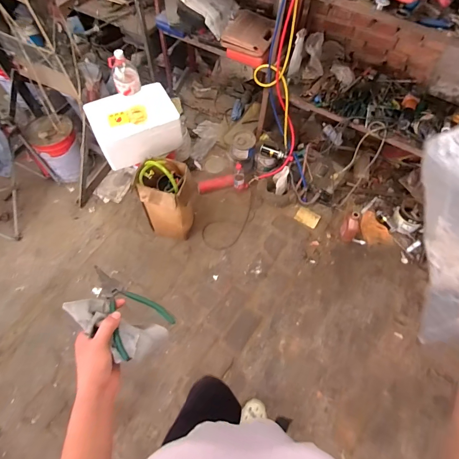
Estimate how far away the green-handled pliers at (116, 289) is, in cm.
49.0
